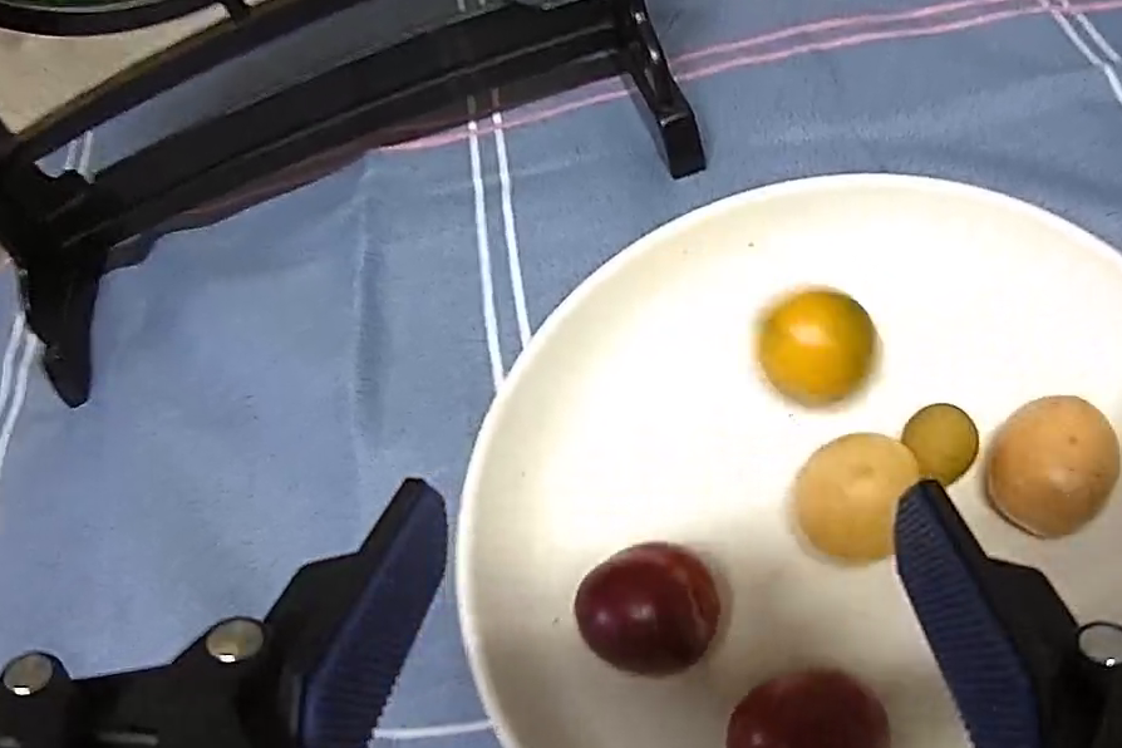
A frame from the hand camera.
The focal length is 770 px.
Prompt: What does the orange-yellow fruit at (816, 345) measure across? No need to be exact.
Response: Approximately 4 centimeters.

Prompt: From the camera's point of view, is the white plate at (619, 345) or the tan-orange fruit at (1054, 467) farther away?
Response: The white plate.

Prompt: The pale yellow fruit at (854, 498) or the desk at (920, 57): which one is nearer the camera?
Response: The pale yellow fruit.

